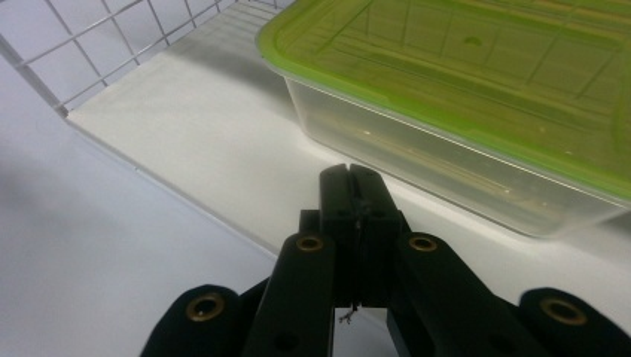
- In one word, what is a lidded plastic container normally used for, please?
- Storage
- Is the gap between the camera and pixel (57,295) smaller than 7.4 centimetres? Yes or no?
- No.
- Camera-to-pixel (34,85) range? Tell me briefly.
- 16.6 centimetres.
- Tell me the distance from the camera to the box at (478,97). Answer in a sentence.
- It's about 18.0 centimetres away.
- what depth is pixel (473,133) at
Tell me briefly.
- 10.0 centimetres or so.
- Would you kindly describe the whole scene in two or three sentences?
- A clear plastic container with a translucent green lid rests on a white surface, with metal wire mesh along the far side. A black gripper with brass-coloured fittings at its joints reaches in from the bottom of the view, with its fingers closed together.
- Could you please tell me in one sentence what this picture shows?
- A black robotic gripper is in front of a clear plastic container with a green lid, which sits on a white surface beside a wire rack.
